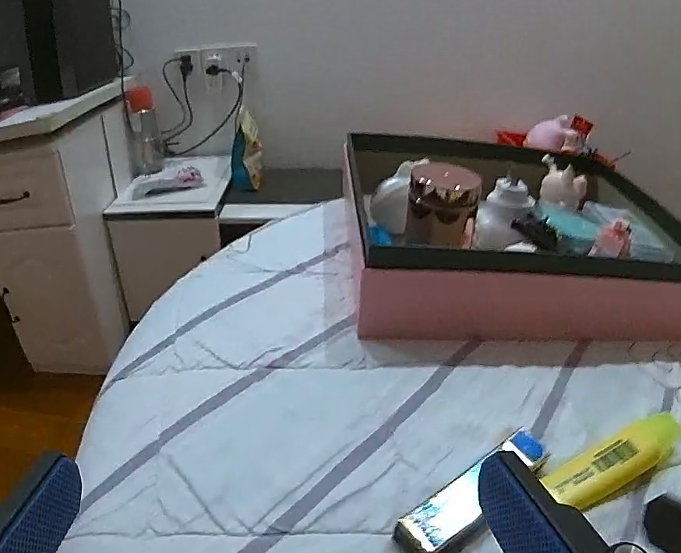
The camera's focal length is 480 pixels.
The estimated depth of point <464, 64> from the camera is 128.6 centimeters.
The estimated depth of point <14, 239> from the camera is 93.5 centimeters.
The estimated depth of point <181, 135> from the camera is 134.9 centimeters.
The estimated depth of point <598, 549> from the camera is 6.8 centimeters.
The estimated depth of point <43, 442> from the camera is 96.4 centimeters.
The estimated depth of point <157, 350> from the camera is 24.9 centimeters.
